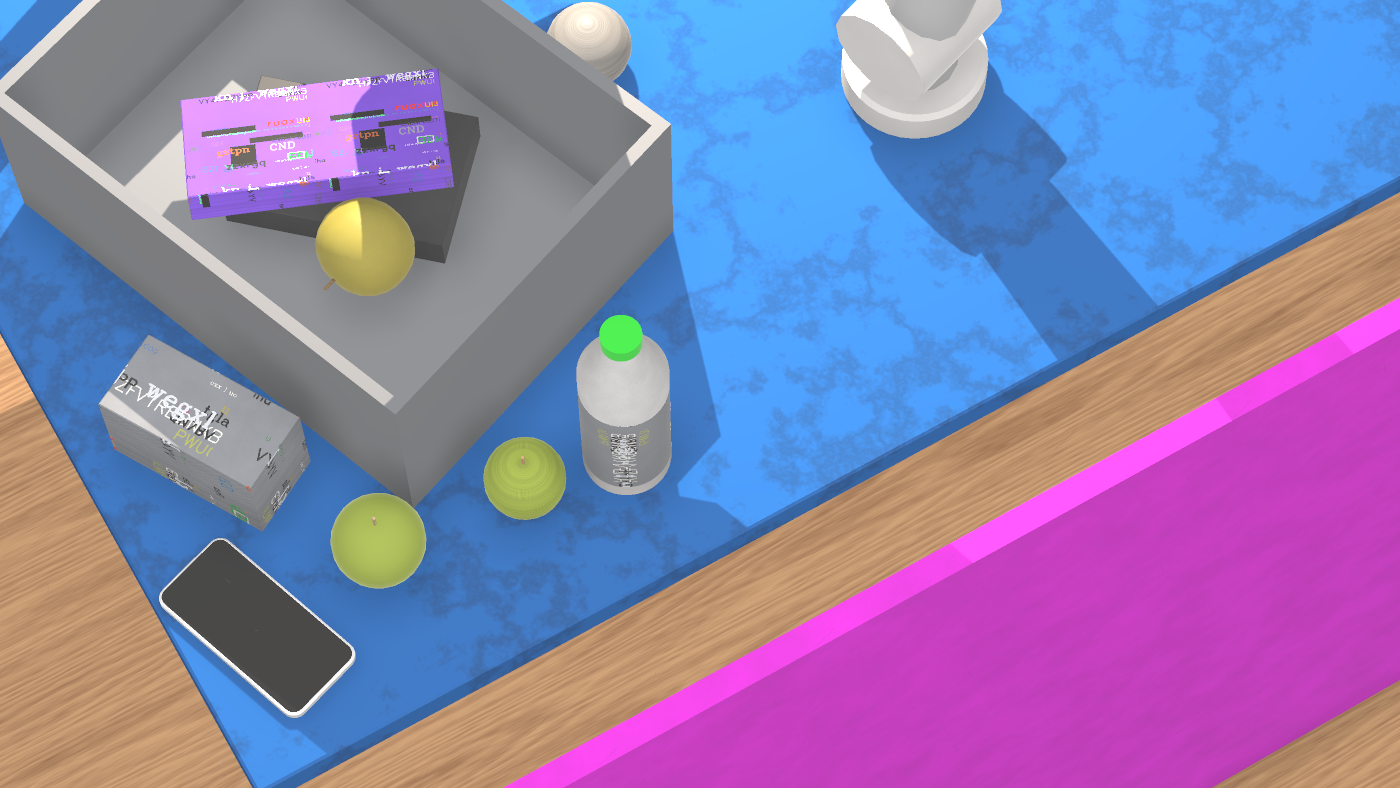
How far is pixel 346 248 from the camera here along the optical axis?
274.8cm

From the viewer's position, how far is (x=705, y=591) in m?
3.564

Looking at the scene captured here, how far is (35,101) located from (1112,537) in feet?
2.803

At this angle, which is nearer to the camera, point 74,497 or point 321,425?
point 321,425

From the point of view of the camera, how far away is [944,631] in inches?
103.18

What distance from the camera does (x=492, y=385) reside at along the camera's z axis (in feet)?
8.975

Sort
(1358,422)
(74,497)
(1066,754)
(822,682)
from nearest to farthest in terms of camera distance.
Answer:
(822,682), (1358,422), (1066,754), (74,497)

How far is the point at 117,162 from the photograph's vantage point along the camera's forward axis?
9.447 ft

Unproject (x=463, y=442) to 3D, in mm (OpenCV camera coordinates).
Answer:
(-175, 36, 2761)

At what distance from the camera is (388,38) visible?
2.924 metres

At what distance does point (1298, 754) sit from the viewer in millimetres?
3494

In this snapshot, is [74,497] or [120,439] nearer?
[120,439]

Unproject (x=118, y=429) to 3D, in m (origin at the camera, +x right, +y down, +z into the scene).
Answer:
(-0.426, 0.026, 2.733)

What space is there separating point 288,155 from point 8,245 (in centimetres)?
24.4

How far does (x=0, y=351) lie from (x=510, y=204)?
0.980 meters

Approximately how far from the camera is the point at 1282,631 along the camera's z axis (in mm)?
3132

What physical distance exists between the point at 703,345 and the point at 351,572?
326mm
